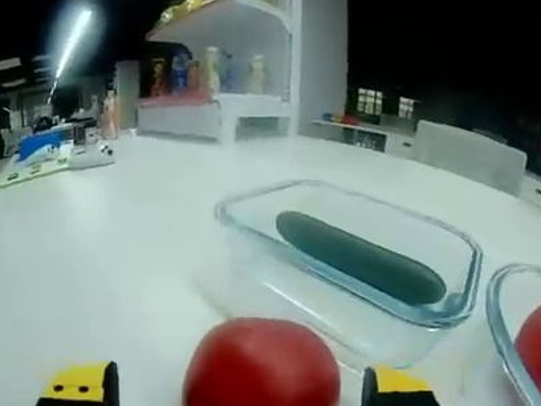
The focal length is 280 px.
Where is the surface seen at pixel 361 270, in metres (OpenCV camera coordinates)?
(0.073, 0.051, 0.210)

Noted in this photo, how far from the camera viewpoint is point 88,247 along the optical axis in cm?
25.6

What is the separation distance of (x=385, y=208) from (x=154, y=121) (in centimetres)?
119.1

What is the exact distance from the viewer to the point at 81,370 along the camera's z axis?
6.7cm

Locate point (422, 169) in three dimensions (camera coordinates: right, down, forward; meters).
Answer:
(0.500, -0.122, 0.818)

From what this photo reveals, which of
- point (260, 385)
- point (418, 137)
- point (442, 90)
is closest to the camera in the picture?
point (260, 385)

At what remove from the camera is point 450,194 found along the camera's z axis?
0.56 metres

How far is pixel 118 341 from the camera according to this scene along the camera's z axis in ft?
0.48

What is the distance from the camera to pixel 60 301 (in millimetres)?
170

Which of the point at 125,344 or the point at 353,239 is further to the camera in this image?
the point at 353,239

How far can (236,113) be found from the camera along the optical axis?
911 mm

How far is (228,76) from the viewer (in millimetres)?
1190

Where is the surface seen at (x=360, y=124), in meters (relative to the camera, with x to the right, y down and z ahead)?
(0.913, -0.807, 2.653)

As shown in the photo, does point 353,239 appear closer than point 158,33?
Yes

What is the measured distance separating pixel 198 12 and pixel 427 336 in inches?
46.23

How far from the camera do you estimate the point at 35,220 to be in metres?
0.31

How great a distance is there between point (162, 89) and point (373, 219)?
50.11 inches

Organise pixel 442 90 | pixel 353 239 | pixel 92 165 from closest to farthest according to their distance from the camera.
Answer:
pixel 353 239
pixel 92 165
pixel 442 90

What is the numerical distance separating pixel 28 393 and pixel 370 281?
0.26m

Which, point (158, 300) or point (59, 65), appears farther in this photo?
point (59, 65)

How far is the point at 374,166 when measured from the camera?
738mm

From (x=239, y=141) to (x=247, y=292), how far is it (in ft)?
2.77

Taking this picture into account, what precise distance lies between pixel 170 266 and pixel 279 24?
3.546ft
